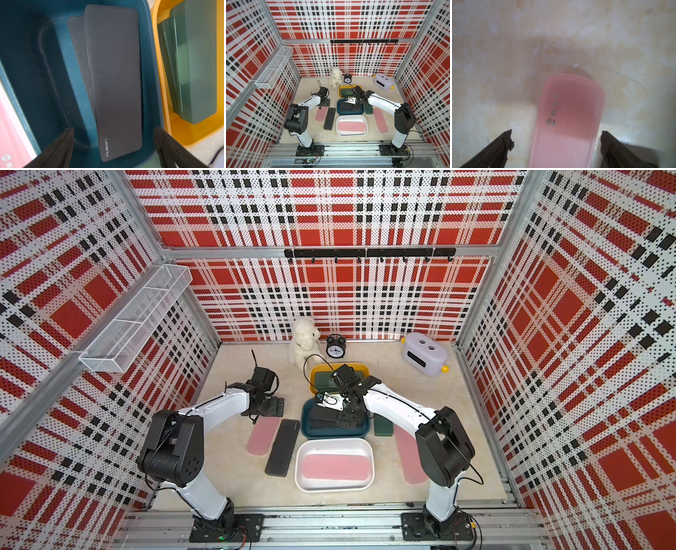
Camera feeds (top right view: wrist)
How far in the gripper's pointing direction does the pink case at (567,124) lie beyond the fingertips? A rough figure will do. ~1 in
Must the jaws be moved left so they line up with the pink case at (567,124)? no
